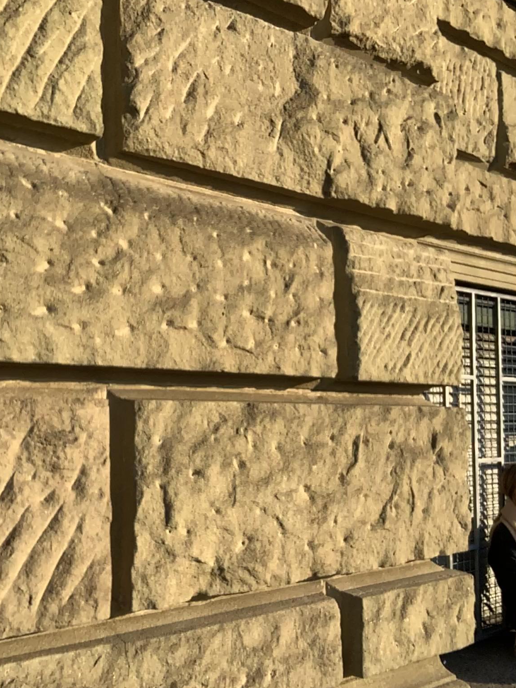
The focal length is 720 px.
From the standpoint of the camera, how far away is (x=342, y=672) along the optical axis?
1840mm

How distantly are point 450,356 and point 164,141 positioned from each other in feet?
3.58

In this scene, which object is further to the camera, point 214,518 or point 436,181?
point 436,181

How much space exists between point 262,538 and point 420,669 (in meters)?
0.76

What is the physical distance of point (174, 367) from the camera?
5.22 feet

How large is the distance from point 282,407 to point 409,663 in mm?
865

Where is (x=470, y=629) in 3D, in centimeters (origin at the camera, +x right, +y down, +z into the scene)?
(65, 87, 218)

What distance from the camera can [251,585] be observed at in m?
1.71

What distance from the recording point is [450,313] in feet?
7.38

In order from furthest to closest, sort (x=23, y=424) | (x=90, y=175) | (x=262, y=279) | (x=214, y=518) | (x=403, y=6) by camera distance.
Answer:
(x=403, y=6)
(x=262, y=279)
(x=214, y=518)
(x=90, y=175)
(x=23, y=424)

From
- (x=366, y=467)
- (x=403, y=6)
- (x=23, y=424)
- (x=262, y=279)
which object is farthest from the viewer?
(x=403, y=6)

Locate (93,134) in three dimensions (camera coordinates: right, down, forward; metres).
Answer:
(-0.36, -0.46, 1.58)

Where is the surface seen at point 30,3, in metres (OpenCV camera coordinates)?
(-0.46, -0.69, 1.47)

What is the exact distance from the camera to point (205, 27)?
1.80 m

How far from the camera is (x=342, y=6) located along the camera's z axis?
2110mm

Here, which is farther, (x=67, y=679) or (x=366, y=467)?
(x=366, y=467)

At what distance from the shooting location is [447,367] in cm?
220

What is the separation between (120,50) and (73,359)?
712 mm

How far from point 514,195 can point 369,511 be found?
1.88 m

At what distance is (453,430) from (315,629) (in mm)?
745

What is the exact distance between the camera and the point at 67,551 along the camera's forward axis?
4.56 ft

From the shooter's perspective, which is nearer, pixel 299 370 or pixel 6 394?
pixel 6 394

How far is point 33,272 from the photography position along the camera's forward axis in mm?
1405
